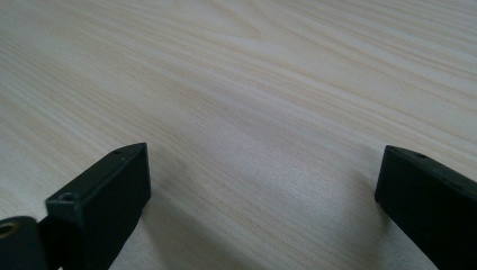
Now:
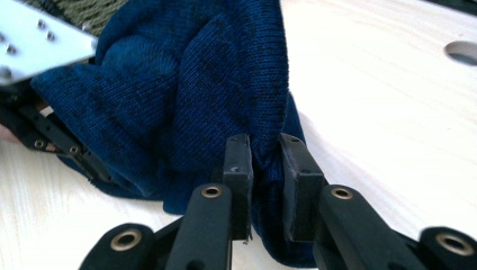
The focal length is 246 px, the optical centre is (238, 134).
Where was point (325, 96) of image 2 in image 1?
out of view
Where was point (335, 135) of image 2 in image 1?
out of view
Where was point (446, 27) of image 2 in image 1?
out of view
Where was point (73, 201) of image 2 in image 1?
out of view
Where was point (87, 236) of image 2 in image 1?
out of view
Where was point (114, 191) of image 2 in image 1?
out of view
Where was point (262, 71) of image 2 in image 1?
out of view
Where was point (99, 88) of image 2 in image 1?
out of view
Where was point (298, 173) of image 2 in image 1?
on the gripper
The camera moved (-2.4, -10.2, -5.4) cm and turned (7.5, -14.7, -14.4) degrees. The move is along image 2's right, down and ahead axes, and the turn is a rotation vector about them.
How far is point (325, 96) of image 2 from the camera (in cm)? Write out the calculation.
In image 1: out of view, so can't triangulate
Depth by eye ≈ 27.4 cm
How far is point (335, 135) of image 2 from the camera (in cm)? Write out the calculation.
In image 1: out of view, so can't triangulate
Depth by eye ≈ 24.2 cm
